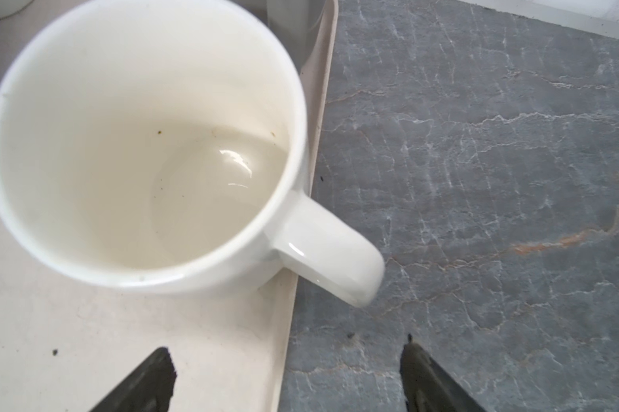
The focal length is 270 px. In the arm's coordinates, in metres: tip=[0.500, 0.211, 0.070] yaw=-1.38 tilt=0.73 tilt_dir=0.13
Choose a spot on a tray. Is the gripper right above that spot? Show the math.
Tray: at (16, 342)
Going straight down, the gripper lands at: (278, 340)
Error right in the picture: about -0.129 m
Error up in the picture: about 0.001 m
Picture right, in the arm's axes = (cos(yaw), sin(yaw)) = (cos(-1.38), sin(-1.38)) = (0.190, -0.982)
Picture up, in the arm's axes = (-sin(yaw), cos(yaw)) = (0.982, 0.190)
Move = error right * picture right + error up * picture up = -0.129 * (0.190, -0.982) + 0.001 * (0.982, 0.190) = (-0.024, 0.127) m
Target = tip + move = (0.500, 0.211) + (-0.024, 0.127) = (0.476, 0.338) m
Distance to move = sqrt((-0.024)^2 + 0.127^2) = 0.129 m
Lined up (within 0.02 m)? 0.129 >= 0.02, so no
